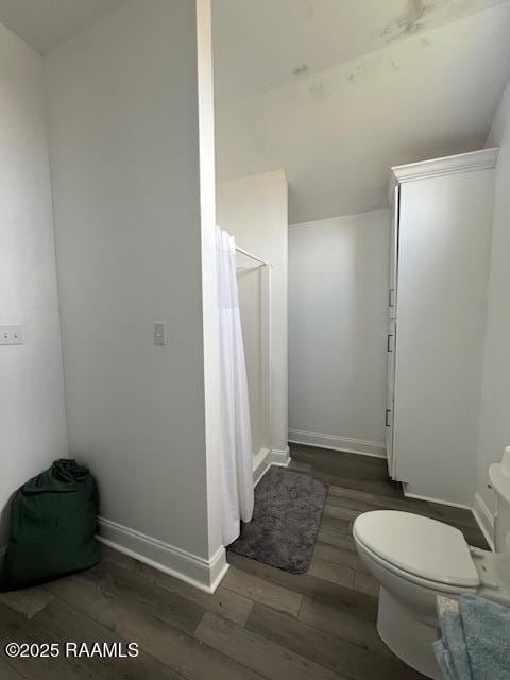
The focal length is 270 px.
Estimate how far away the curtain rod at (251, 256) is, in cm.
213.4
